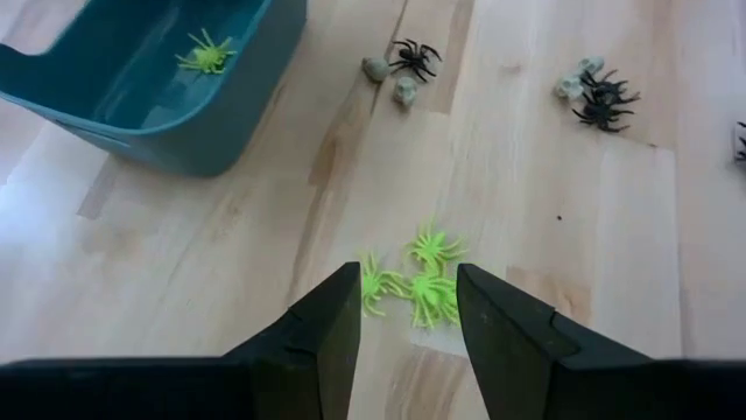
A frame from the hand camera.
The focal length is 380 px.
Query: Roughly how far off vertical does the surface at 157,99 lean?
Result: 88 deg
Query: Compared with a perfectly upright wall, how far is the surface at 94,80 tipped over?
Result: 15 deg
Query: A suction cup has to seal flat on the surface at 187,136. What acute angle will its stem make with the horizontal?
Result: 12 deg
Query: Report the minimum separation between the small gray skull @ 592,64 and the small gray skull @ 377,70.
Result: 11.7 centimetres
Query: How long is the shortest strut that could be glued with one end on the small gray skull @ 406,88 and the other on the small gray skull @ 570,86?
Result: 8.6 centimetres
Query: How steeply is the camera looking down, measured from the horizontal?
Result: 69 deg
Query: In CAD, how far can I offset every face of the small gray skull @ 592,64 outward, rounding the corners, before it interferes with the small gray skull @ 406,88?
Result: 10.5 centimetres
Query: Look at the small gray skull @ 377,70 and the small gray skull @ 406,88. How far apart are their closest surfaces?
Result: 1.1 centimetres
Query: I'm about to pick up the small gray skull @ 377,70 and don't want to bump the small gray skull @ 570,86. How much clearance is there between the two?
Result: 10.0 centimetres
